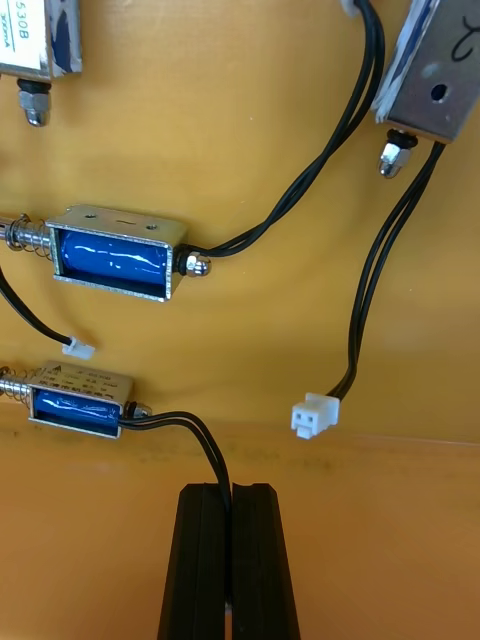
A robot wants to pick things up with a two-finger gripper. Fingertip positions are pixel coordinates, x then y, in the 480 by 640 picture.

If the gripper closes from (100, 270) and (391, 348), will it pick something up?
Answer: No

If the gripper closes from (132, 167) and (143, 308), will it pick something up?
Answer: Yes

